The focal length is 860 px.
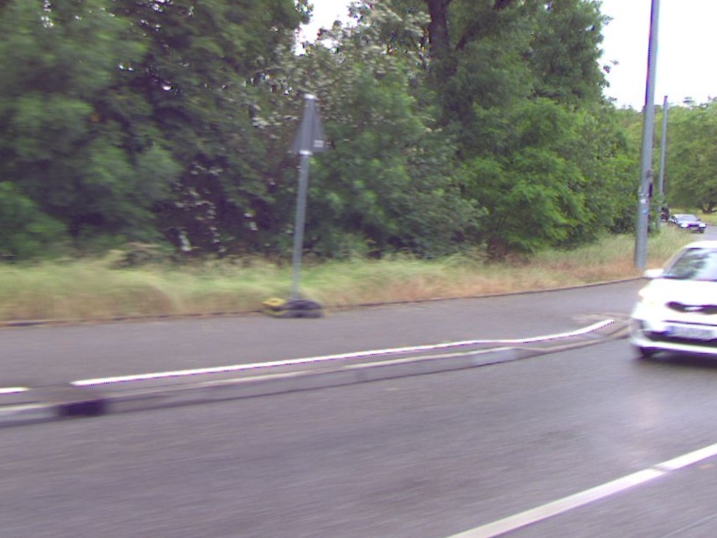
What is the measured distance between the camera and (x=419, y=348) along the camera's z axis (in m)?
9.94

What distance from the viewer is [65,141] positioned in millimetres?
14247

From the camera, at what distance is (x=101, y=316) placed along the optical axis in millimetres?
9839

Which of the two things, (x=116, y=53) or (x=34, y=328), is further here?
(x=116, y=53)

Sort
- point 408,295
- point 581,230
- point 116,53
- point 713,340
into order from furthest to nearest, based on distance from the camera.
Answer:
point 581,230 > point 408,295 > point 116,53 > point 713,340

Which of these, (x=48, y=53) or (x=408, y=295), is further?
(x=408, y=295)

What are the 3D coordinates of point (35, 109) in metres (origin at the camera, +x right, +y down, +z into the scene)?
(-5.04, -2.39, 12.76)

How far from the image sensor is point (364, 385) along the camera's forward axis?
28.4 ft

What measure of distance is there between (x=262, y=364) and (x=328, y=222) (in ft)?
34.1

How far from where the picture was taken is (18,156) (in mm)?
14288

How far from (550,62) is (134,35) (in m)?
35.3

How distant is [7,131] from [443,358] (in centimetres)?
831

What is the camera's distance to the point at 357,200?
18236mm

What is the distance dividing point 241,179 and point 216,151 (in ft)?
3.33

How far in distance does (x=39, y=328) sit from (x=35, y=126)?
5332mm

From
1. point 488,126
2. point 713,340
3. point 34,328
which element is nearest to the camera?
point 34,328

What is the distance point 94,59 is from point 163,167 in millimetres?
2110

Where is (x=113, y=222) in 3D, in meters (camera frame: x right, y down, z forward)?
(-4.35, -0.78, 14.76)

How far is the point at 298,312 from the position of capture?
11.8 meters

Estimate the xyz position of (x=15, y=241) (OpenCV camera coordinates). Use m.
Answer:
(-5.66, -0.43, 13.54)

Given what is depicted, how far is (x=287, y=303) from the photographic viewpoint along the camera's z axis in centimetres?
1184

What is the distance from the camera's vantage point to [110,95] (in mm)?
14317

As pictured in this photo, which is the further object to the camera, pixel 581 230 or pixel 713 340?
pixel 581 230
